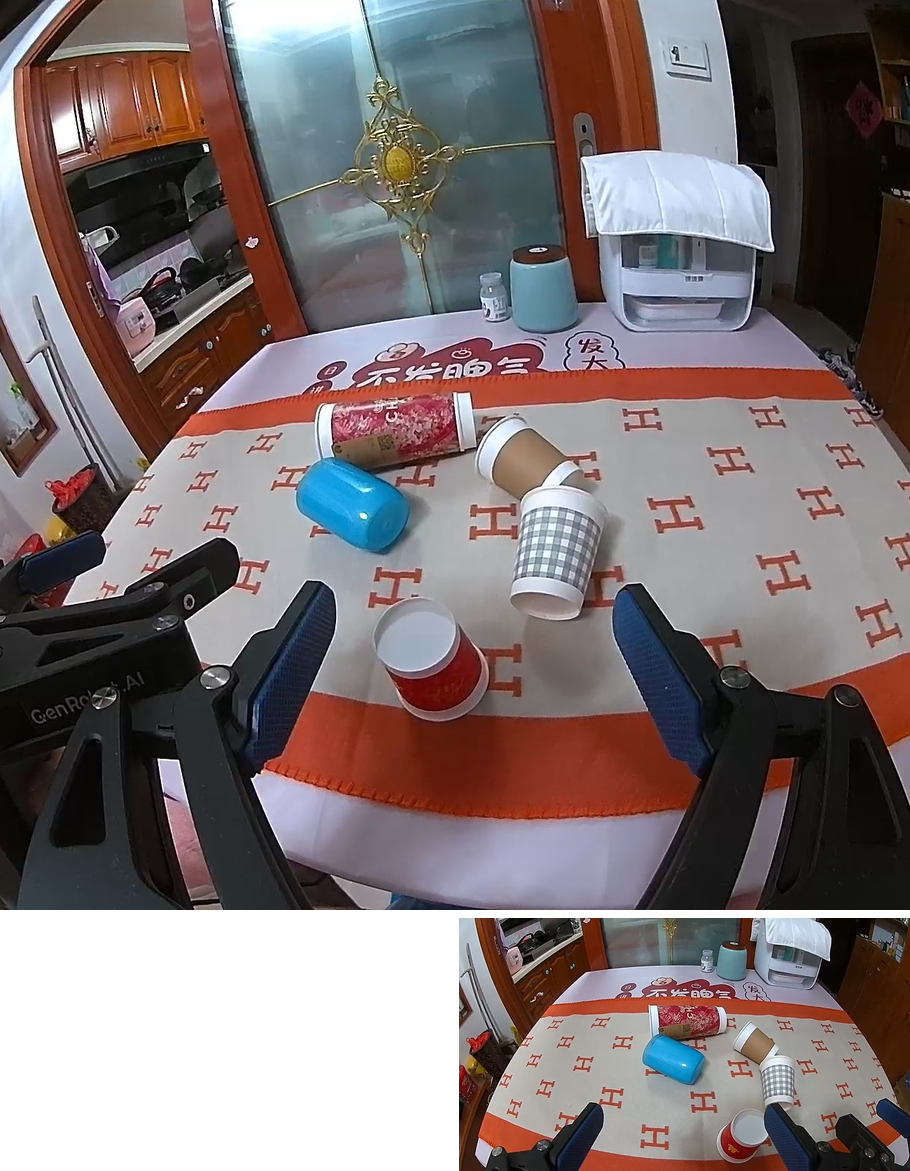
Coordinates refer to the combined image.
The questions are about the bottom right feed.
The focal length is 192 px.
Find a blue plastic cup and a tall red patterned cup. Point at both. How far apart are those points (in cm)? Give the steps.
Blue plastic cup: pixel (672, 1059), depth ≈ 34.4 cm
Tall red patterned cup: pixel (687, 1022), depth ≈ 40.4 cm
Offset in the image plane ≈ 8.2 cm
Depth offset = 40.4 − 34.4 = 6.0 cm
Total distance = √(offset in the image plane² + depth offset²) = √(8.2² + 6.0²) = 10.2 cm
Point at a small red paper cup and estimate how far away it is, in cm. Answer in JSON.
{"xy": [740, 1135], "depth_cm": 22.3}
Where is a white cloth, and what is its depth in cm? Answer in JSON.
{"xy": [792, 933], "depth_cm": 48.1}
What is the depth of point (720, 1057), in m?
0.42
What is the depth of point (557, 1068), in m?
0.40
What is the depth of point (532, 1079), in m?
0.37
